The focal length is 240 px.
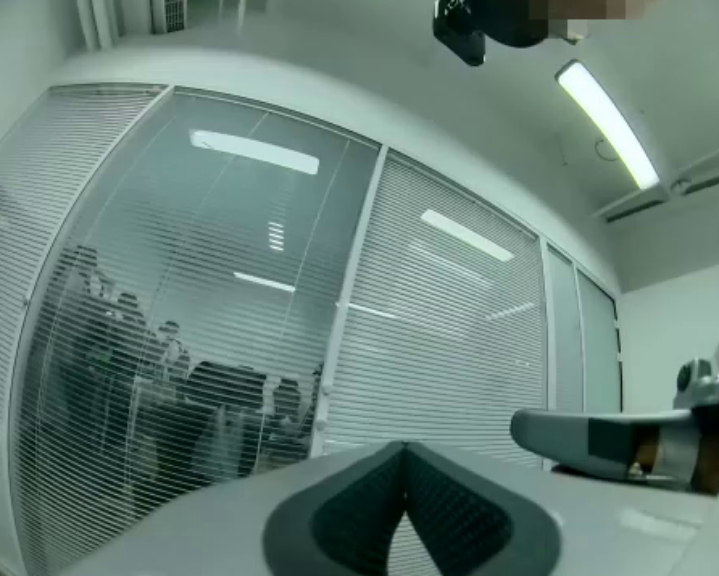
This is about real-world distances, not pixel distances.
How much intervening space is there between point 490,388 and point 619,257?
285.0cm

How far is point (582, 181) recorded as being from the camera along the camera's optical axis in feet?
6.483

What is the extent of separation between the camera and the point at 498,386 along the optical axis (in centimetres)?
89.0

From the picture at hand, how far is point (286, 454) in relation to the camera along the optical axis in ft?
2.054

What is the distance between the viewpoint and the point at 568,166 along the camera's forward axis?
1936 mm

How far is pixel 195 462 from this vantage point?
21.73 inches

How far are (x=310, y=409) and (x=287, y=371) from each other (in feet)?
0.437

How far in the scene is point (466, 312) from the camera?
0.985 m

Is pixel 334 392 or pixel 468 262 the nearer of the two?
pixel 334 392

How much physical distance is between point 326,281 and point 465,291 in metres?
0.608

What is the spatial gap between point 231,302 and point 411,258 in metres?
0.689

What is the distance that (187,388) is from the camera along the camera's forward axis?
0.624m

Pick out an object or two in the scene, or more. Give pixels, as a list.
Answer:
- see-through panel [197,402]

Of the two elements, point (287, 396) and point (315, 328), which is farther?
point (315, 328)

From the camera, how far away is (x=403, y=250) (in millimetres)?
1008

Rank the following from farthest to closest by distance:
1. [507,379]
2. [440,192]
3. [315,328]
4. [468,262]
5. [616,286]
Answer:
[616,286] > [440,192] > [468,262] > [507,379] > [315,328]

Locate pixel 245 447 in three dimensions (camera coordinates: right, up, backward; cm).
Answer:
(-35.2, -44.7, -60.6)

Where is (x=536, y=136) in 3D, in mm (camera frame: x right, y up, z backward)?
(1639, 1591, -1870)
